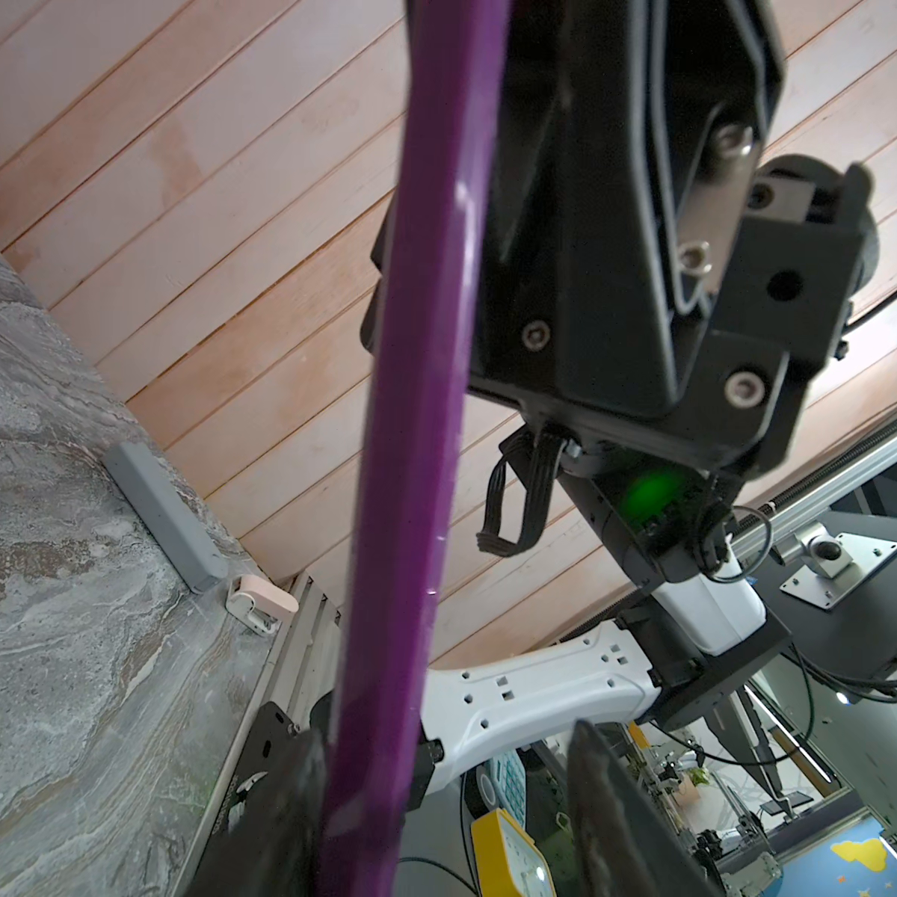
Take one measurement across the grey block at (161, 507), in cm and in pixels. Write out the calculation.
Real size: about 14.1 cm
Endpoints: (118, 444), (215, 585)
Size in pixels = sqrt((215 - 118)^2 + (585 - 444)^2) = 171 px
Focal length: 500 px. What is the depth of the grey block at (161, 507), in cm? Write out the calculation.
Distance from the camera = focal length * real size / size in pixels = 500 * 14.1 / 171 = 41.2 cm
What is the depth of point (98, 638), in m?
0.34
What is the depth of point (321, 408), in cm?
61.1
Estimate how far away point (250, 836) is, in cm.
6.8
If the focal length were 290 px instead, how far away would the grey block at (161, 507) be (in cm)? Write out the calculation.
Distance from the camera = focal length * real size / size in pixels = 290 * 14.1 / 171 = 23.9 cm
